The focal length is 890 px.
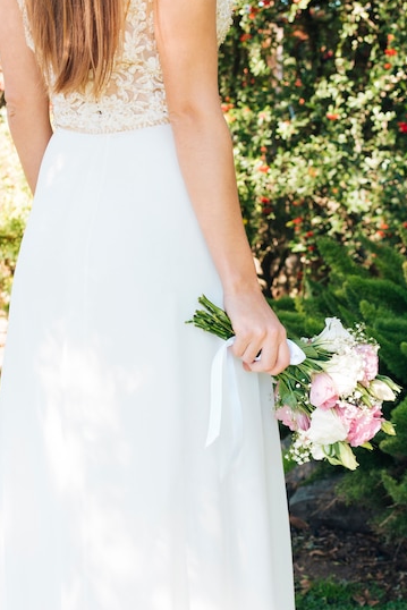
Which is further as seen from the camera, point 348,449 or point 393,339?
point 393,339

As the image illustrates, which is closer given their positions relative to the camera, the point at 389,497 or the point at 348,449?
the point at 348,449

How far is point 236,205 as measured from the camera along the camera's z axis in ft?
5.72

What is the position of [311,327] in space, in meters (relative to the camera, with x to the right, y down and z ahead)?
(0.42, 0.09, 3.47)

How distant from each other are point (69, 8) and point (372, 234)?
13.1 feet

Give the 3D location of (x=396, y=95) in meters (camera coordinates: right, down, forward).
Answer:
(1.14, -1.24, 5.23)

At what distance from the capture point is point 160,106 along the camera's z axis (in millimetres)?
1814

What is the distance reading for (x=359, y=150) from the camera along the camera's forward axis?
5470mm

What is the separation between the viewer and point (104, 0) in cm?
166

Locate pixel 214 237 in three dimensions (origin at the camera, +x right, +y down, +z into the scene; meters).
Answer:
(0.02, -0.13, 1.74)

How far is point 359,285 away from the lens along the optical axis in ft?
12.3

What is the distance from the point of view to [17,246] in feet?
22.7

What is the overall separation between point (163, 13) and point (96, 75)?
0.64ft

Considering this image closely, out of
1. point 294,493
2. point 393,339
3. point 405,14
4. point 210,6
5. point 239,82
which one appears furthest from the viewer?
point 239,82

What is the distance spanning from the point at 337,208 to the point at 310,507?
7.92ft

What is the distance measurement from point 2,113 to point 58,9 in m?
5.88

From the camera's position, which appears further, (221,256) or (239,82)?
(239,82)

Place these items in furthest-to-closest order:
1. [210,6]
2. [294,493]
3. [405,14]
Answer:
[405,14], [294,493], [210,6]

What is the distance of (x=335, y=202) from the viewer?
18.5ft

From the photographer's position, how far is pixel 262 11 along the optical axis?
5501mm

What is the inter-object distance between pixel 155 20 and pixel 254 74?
413cm

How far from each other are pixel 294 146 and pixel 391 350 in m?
2.80

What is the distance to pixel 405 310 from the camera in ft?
12.8
